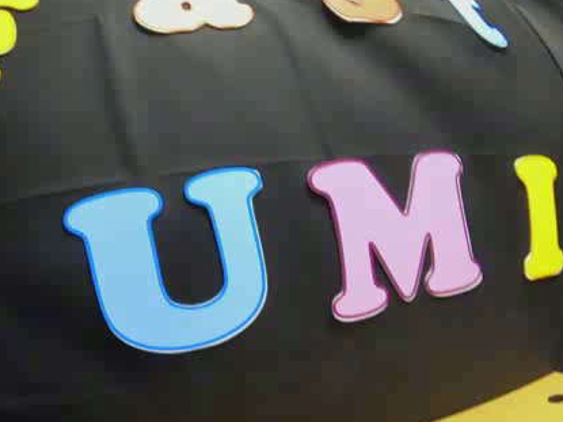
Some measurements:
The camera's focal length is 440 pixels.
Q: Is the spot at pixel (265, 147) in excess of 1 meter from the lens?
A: Nope.
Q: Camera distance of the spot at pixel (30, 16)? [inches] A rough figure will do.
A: About 28 inches.
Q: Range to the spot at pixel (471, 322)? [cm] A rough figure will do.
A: About 82 centimeters.
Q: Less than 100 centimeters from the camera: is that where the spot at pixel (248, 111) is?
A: Yep.
